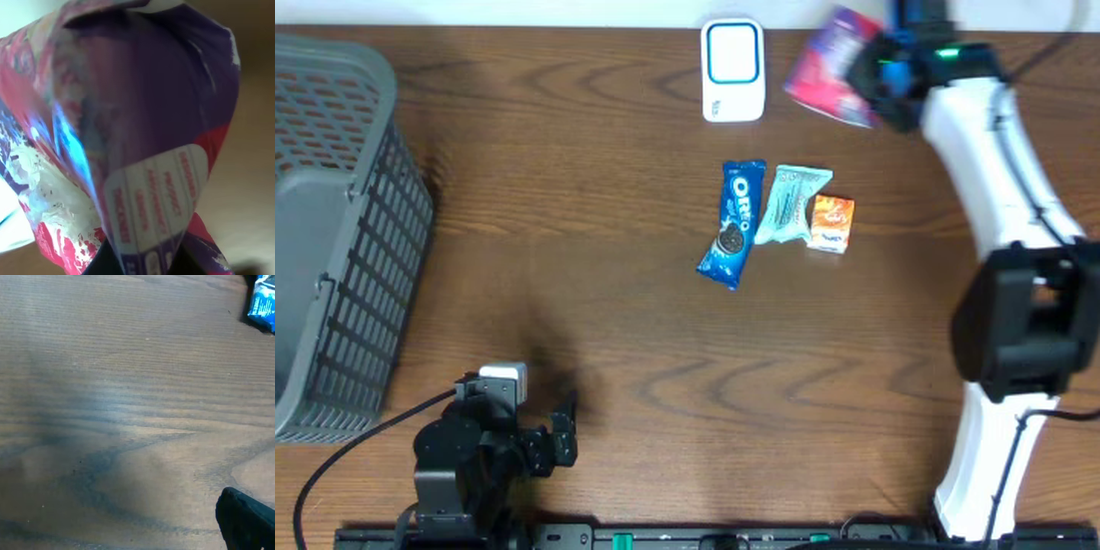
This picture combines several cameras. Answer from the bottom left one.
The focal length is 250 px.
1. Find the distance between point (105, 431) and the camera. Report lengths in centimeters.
19.3 centimeters.
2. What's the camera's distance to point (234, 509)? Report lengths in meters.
0.091 meters.
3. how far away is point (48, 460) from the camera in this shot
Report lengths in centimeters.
17.0 centimeters.
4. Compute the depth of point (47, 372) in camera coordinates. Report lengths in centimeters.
19.9 centimeters.
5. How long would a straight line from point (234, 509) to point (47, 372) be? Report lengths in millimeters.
167 millimeters.
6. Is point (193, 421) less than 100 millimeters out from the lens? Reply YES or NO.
NO.
